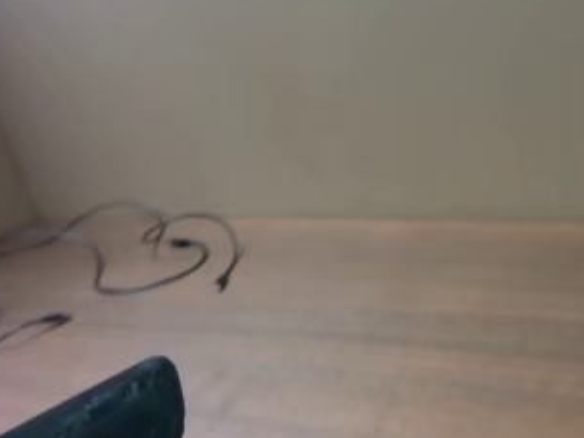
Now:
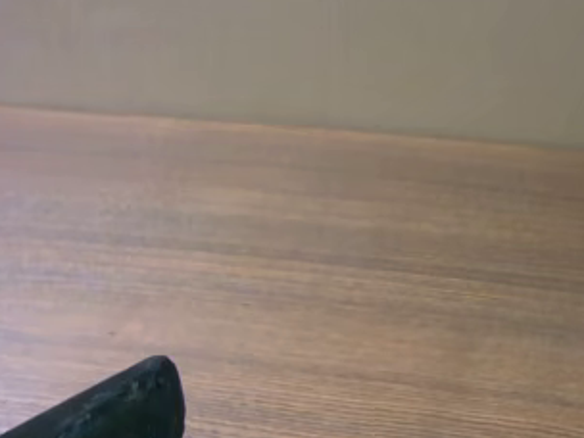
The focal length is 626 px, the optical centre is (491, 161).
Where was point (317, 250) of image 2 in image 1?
[540, 347]
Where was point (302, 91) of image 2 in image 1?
[507, 187]
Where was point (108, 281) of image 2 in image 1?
[367, 379]
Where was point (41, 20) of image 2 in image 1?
[294, 146]
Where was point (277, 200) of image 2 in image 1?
[497, 296]
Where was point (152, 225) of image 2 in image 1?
[395, 325]
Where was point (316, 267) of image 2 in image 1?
[541, 365]
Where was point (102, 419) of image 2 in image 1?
on the gripper
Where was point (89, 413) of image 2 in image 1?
on the gripper
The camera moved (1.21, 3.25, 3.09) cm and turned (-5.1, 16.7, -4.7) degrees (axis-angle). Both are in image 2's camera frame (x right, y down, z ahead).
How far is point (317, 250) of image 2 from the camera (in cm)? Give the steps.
Same point in image 1: (540, 347)
Lens distortion: small
Corrected for the turn = (540, 347) rotated by (5.1, -16.7, 4.7) degrees = (343, 287)
Disparity in y = 287 - 250 = 37 px
Pixels from centre = 287 - 161 = 126 px
Depth = (focal length * move down - pixels from centre * move ahead) / disparity = (626 * 3.25 - 126 * 3.09) / 37 = (2034.5 - 389.34) / 37 = 1645.16 / 37 = 44.5 cm
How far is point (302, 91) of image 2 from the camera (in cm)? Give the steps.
Same point in image 1: (507, 187)
Lens distortion: small
Corrected for the turn = (507, 187) rotated by (5.1, -16.7, 4.7) degrees = (321, 124)
Disparity in y = 124 - 91 = 33 px
Pixels from centre = 124 - 161 = -37 px
Depth = (focal length * move down - pixels from centre * move ahead) / disparity = (626 * 3.25 - (-37) * 3.09) / 33 = (2034.5 - (-114.33)) / 33 = 2148.83 / 33 = 65.1 cm
